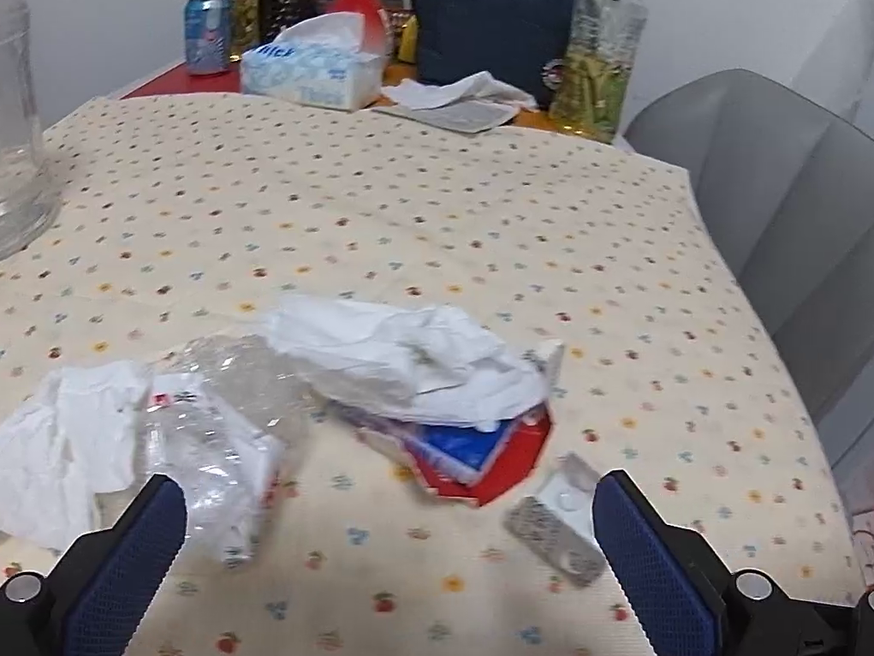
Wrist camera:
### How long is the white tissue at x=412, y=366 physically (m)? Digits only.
0.107

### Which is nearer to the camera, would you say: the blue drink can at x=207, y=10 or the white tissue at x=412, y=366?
white tissue

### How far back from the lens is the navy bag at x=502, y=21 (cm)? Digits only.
56.0

